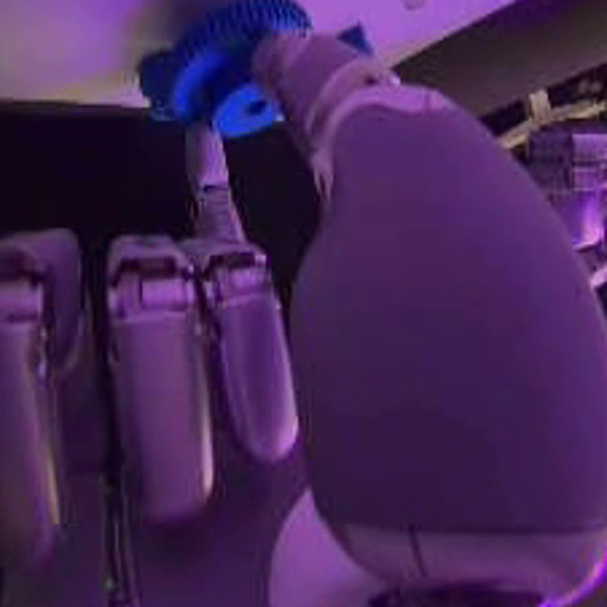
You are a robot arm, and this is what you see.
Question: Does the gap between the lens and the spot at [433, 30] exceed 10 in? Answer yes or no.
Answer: No.

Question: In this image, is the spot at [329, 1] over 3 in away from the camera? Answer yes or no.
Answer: Yes.

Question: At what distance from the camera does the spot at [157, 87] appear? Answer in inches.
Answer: 5.2 in.

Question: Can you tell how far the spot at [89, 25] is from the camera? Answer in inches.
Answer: 3.9 in.

